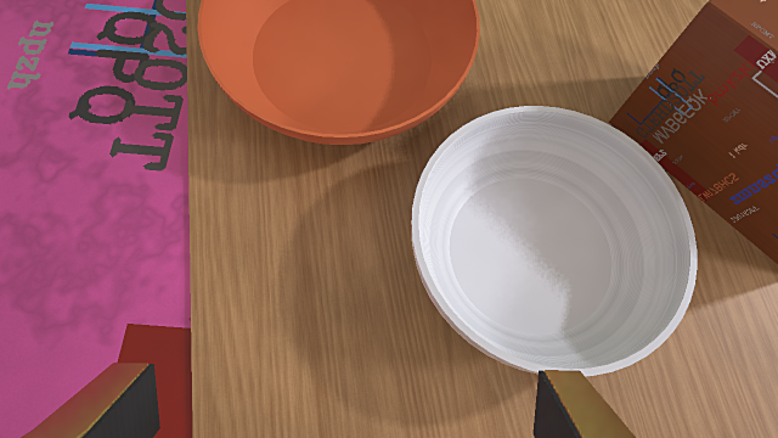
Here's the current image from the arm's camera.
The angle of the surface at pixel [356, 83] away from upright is 90°.
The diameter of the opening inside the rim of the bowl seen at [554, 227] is 114 mm.
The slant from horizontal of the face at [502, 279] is 0°.
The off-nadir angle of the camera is 22°.
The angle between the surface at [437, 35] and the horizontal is 40°.
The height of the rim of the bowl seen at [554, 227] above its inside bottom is 32 mm.
